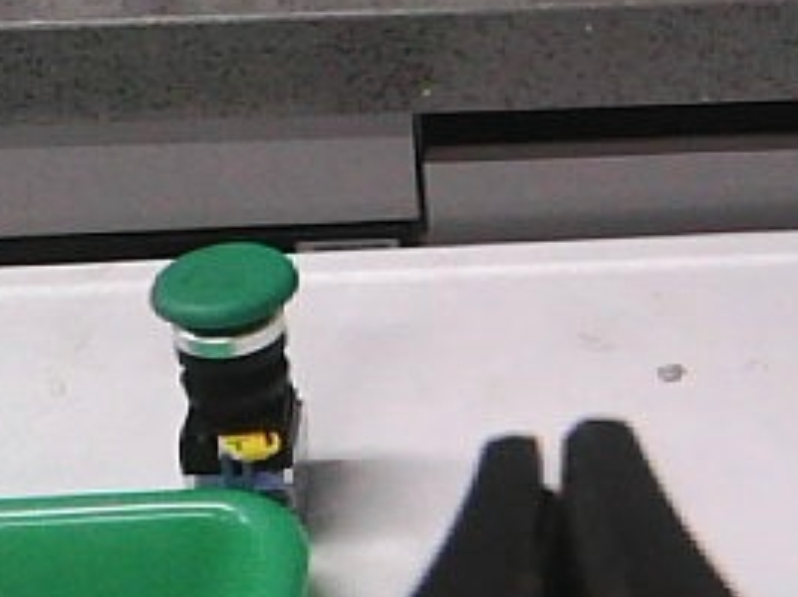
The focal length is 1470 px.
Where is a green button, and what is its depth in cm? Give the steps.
Pixel: (231, 285)
Opposite edges: (152, 305), (294, 270)
Apparent size = sqrt((294 - 152)^2 + (305 - 270)^2) = 146 px
Actual size ≈ 3.7 cm
Distance = focal length * actual size / apparent size = 1470 * 3.7 / 146 = 37.3 cm
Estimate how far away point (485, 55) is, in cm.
51.9
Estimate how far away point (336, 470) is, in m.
0.435
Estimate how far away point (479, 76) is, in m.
0.522
